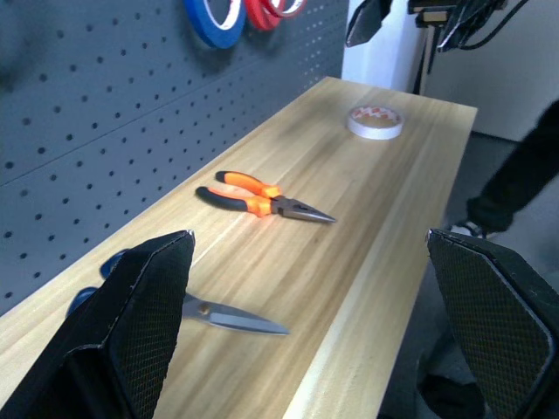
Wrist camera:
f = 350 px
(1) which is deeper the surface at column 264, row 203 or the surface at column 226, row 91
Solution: The surface at column 226, row 91.
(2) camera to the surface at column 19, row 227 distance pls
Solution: Around 27.3cm.
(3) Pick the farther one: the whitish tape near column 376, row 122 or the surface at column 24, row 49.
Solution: The whitish tape near column 376, row 122.
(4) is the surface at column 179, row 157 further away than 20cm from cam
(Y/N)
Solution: Y.
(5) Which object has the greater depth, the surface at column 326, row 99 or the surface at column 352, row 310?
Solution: The surface at column 326, row 99.
